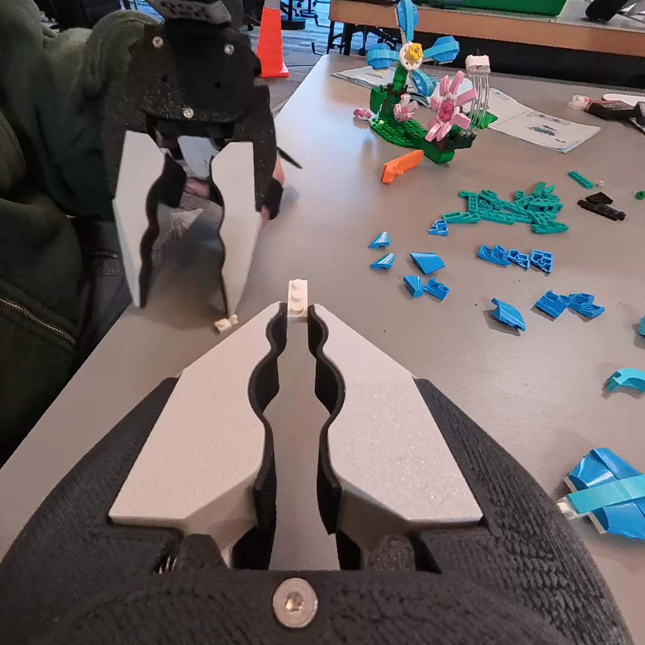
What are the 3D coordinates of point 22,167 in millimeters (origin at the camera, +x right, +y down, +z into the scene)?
(-228, -116, 278)

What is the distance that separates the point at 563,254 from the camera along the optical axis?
32.7 centimetres

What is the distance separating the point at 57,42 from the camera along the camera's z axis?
11.63 inches

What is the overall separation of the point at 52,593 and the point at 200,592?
0.075ft

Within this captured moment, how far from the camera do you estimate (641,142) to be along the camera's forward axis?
53.6 cm

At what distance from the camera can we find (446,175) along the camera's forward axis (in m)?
0.417

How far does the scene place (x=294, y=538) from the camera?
0.152 meters

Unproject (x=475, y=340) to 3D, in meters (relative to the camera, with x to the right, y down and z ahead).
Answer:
(0.095, 0.013, 0.245)

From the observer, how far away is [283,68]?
306.4cm

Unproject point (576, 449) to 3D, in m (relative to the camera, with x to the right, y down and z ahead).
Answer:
(0.127, 0.066, 0.197)

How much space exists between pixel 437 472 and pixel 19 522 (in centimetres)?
17.1

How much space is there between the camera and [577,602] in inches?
2.13

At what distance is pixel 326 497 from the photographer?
0.073 metres

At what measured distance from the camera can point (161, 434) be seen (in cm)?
7.7
